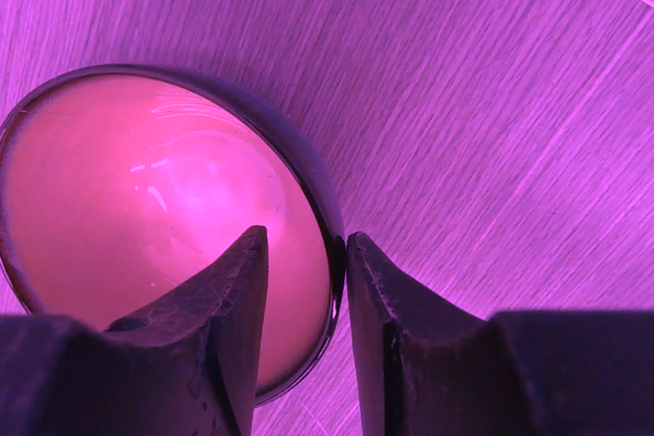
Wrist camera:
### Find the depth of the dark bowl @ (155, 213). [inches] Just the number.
7.4

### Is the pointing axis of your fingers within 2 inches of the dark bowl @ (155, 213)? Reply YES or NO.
NO

